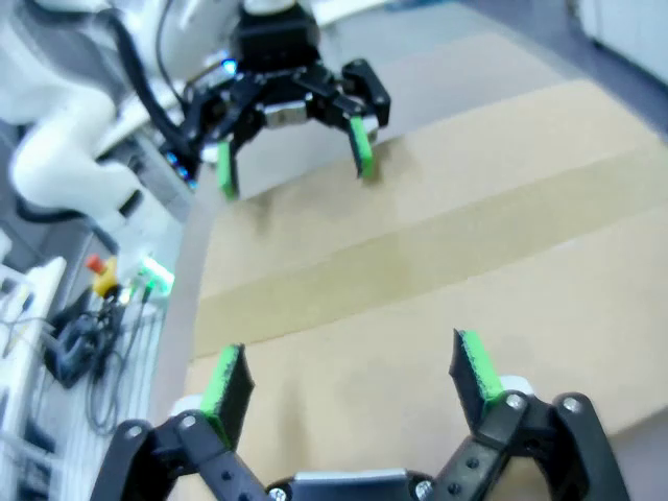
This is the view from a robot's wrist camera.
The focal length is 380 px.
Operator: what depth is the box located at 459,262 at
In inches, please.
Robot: ~7.4 inches
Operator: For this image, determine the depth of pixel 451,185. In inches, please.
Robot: ~8.8 inches
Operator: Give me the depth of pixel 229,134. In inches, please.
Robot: ~9.7 inches
